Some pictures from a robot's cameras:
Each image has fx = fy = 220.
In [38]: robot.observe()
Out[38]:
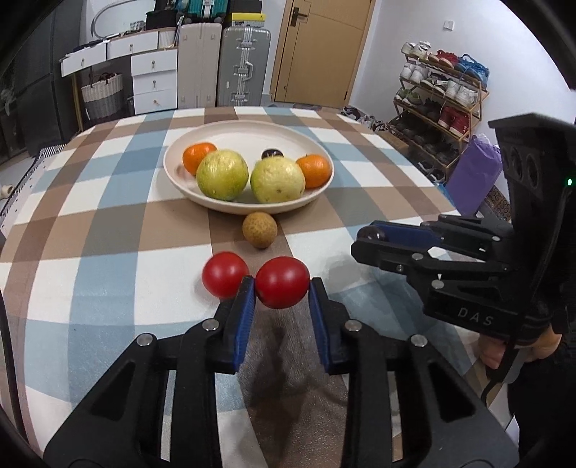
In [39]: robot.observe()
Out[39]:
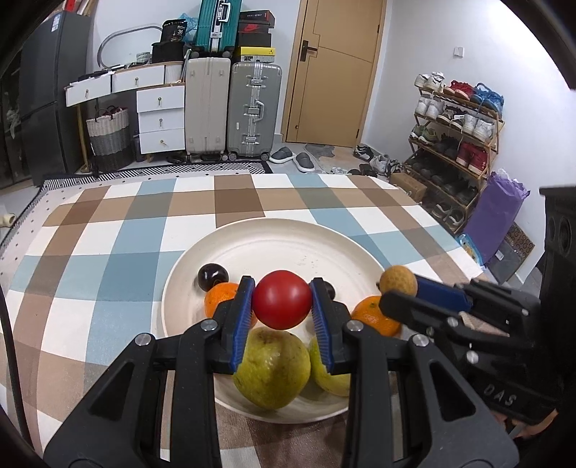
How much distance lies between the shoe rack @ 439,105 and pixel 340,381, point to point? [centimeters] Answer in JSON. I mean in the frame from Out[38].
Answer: {"result_cm": 171.6}
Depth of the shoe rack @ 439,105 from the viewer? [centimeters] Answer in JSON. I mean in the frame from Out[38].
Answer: {"result_cm": 107.8}
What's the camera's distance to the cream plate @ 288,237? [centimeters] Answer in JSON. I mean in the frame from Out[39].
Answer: {"result_cm": 24.1}
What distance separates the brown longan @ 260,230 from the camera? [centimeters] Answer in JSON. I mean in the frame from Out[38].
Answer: {"result_cm": 16.9}
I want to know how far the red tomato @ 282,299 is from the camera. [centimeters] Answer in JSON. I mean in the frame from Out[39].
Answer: {"result_cm": 10.3}
